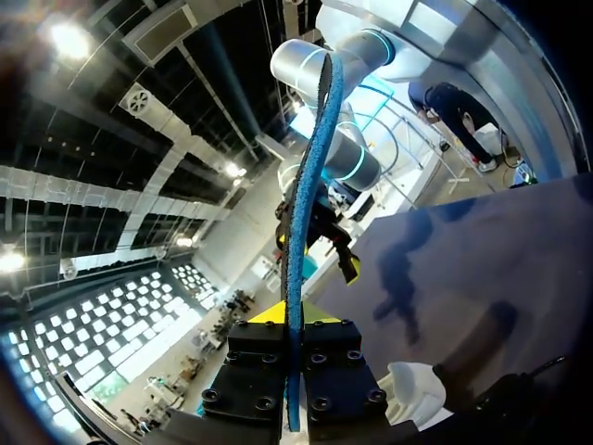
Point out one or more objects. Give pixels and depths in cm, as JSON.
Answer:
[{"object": "insole", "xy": [301, 233], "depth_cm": 8.4}]

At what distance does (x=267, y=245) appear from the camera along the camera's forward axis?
720.1 cm

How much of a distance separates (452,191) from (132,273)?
988.2 cm

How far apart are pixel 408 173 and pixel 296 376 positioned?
370.8 centimetres

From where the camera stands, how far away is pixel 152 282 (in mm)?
6524

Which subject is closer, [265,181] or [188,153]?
[188,153]

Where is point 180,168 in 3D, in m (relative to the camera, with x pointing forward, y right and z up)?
(5.365, -3.713, 1.903)

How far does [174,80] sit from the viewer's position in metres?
3.160

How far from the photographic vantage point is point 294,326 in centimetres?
8.3

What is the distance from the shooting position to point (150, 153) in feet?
13.560

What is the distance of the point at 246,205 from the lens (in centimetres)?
745.9

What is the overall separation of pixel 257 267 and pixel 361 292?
6.961 metres

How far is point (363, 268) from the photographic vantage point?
66.3 centimetres

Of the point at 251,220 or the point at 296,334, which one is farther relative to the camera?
the point at 251,220

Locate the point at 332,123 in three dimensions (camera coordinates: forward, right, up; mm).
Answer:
(78, 17, 46)

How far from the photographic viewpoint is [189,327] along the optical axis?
6.225 metres

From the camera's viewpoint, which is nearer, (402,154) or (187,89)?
(402,154)

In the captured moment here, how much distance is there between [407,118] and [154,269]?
33.058ft
